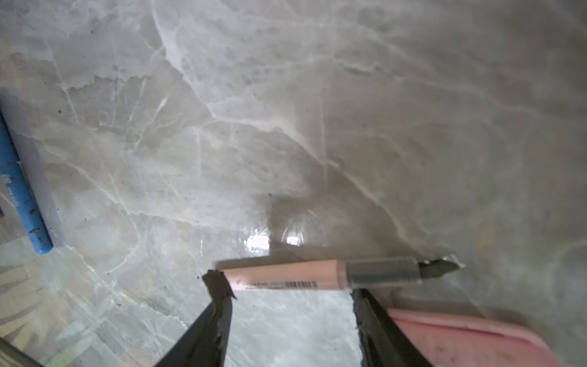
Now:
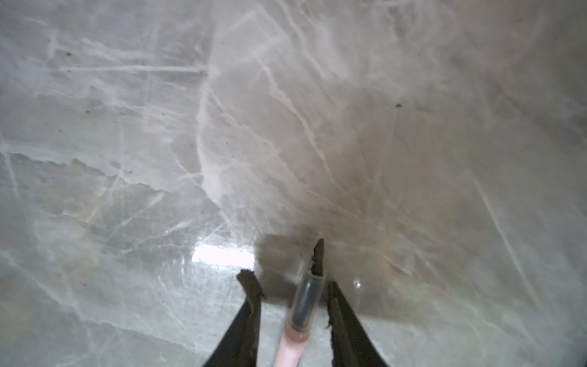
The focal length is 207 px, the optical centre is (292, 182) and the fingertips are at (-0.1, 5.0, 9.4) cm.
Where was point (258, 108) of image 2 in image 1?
out of view
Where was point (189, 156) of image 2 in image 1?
[152, 33]
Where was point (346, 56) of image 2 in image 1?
out of view
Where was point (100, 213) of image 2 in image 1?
[117, 114]
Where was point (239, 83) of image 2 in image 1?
out of view
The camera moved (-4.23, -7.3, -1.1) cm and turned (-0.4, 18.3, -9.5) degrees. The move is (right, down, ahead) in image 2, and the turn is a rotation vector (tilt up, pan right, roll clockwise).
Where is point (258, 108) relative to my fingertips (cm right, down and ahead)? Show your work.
In image 1: out of view, so can't triangulate
Estimated depth ≈ 8.2 cm
Right of the camera = (x - centre x) * depth / focal length = (258 - 292) * 8.2 / 207 = -1.3 cm
Down from the camera = (y - centre y) * depth / focal length = (108 - 182) * 8.2 / 207 = -2.9 cm
From the fingertips = (right, down, depth) - fingertips = (-1.3, -2.9, 8.2) - (-0.1, 5.0, 9.4) = (-1.2, -7.9, -1.2) cm
Would closing now pinch that exact spot? no
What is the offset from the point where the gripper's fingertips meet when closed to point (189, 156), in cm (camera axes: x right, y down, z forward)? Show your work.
In image 1: (152, 33)
Lens distortion: small
Corrected for the turn = (152, 33) rotated by (0.4, -18.3, 9.5) degrees = (64, -53)
Disparity in y = -53 - 156 = -209 px
Pixels from centre = -53 - 182 = -235 px
Depth = (focal length * move down - pixels from centre * move ahead) / disparity = (207 * (-7.3) - (-235) * (-1.1)) / (-209) = (-1511.1 - 258.5) / (-209) = -1769.6 / (-209) = 8.5 cm
Right of the camera = (x - centre x) * depth / focal length = (189 - 292) * 8.5 / 207 = -4.2 cm
Down from the camera = (y - centre y) * depth / focal length = (156 - 182) * 8.5 / 207 = -1.1 cm
From the fingertips = (right, down, depth) - fingertips = (-4.2, -1.1, 8.5) - (-0.1, 5.0, 9.4) = (-4.1, -6.1, -0.9) cm
Would closing now pinch that exact spot? no
